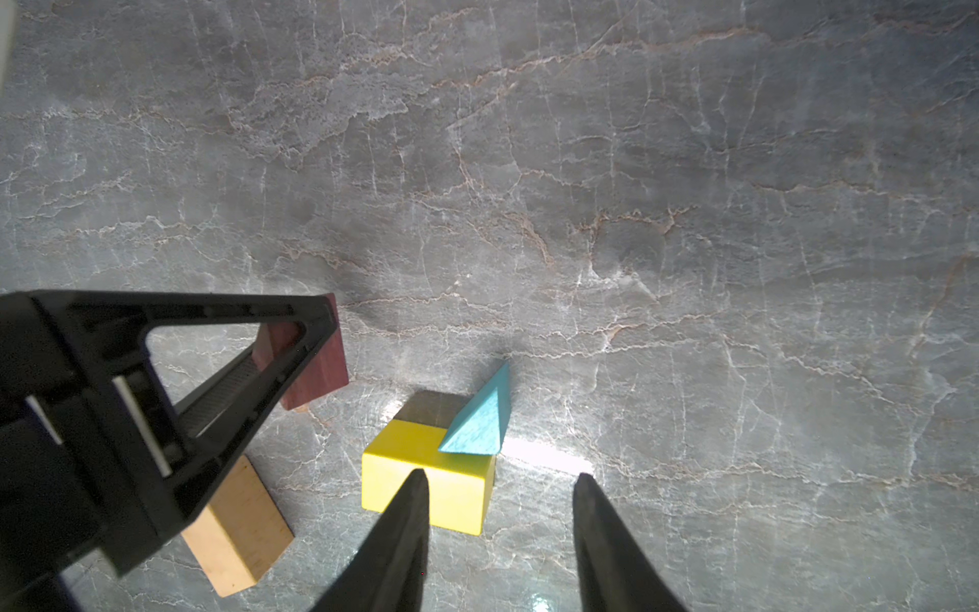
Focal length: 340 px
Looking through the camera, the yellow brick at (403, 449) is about 6.5 inches away.
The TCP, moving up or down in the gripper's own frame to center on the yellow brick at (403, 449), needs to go 1.8 inches down.
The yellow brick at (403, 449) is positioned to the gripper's left.
